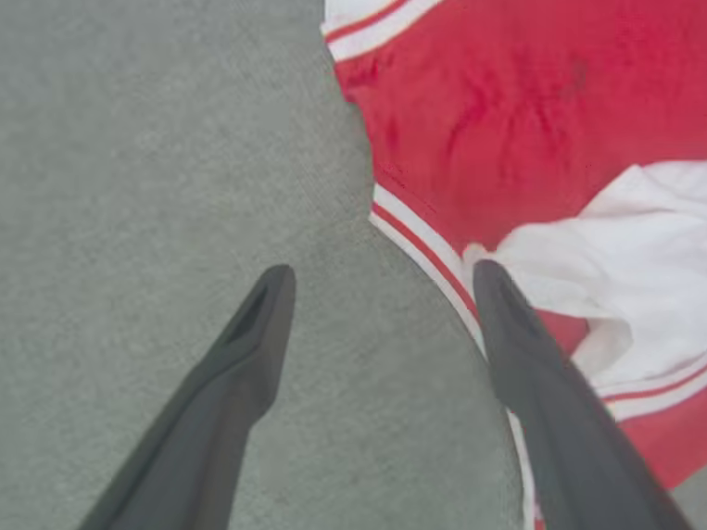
camera range to the garment at <601, 63> - 0.183 meters.
greater camera distance (pixel <386, 472>, pixel <516, 347>) - Pixel <386, 472>.
farther target (pixel <109, 209>, pixel <172, 528>) - Pixel <109, 209>.
pixel <422, 351> distance to camera - 0.188 meters.
pixel <672, 364> depth value - 0.163 meters.
distance camera to pixel <647, 360> - 0.162 meters.
distance from the garment at <601, 63> to pixel <109, 209> - 0.226 meters.
